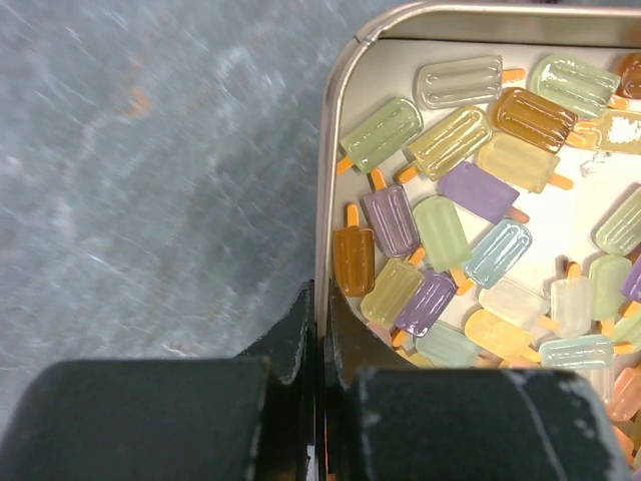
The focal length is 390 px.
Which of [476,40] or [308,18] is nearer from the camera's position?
[476,40]

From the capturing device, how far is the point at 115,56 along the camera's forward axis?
0.218 metres

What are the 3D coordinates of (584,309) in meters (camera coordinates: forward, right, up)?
(0.156, 0.104, -0.027)

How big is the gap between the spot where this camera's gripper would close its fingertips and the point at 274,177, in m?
0.086

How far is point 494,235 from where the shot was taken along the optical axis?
5.74 inches

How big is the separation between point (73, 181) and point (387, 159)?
0.185 metres

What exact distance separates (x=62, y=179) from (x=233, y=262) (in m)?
0.111

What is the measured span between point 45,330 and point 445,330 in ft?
0.724

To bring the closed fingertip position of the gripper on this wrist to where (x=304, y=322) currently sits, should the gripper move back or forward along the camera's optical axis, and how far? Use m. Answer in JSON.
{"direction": "back", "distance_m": 0.046}

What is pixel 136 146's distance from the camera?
218 mm

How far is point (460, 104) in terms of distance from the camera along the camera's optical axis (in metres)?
0.131

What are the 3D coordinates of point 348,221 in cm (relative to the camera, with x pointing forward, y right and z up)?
(14.2, 0.8, 0.7)

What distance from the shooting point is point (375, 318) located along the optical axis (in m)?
0.153

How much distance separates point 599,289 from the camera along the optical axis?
0.505 ft

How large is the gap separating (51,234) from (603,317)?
0.919ft

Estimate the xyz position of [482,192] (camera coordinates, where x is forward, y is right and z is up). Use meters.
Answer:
(0.141, 0.056, 0.018)

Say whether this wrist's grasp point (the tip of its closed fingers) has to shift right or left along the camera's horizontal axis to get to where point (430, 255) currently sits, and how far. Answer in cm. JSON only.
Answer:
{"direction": "right", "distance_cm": 4.1}

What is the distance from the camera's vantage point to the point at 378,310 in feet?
0.499

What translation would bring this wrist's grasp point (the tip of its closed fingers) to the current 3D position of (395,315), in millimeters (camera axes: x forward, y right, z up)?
(3, 28, -10)

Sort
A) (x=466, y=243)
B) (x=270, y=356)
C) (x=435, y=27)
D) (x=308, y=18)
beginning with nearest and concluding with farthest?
1. (x=270, y=356)
2. (x=435, y=27)
3. (x=466, y=243)
4. (x=308, y=18)

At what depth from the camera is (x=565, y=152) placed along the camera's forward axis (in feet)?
0.449

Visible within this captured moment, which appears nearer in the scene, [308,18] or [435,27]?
[435,27]

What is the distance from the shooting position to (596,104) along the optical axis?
0.131 m

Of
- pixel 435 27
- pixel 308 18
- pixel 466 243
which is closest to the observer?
pixel 435 27

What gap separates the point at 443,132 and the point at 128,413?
0.416 feet

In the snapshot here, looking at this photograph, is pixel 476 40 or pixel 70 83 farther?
pixel 70 83

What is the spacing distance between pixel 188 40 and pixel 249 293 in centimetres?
14.3
